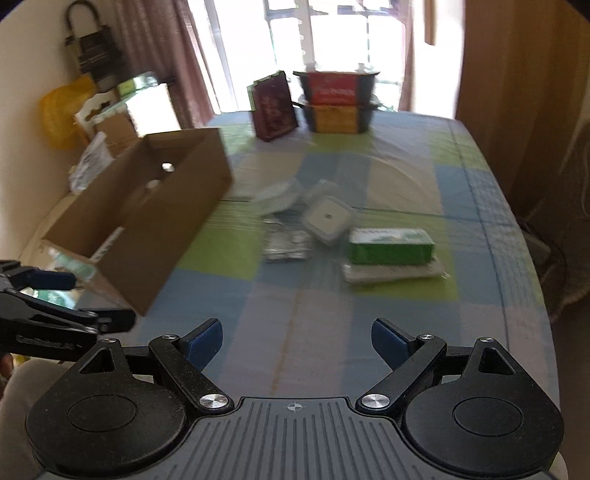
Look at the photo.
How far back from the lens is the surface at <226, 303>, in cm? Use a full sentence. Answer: Looking through the camera, the surface at <226, 303> is about 37.2 centimetres away.
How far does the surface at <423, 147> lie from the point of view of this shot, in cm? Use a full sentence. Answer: The camera is separated from the surface at <423, 147> by 56.8 centimetres.
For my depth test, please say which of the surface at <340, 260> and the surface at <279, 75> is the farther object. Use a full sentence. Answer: Of the surface at <340, 260> and the surface at <279, 75>, the one farther from the camera is the surface at <279, 75>.
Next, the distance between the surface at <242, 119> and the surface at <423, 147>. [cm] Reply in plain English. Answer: Straight-line distance, the surface at <242, 119> to the surface at <423, 147>: 53.4 centimetres.
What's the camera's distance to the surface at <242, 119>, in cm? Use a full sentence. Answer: The surface at <242, 119> lies at roughly 77.1 centimetres from the camera.
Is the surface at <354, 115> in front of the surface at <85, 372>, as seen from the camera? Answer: No
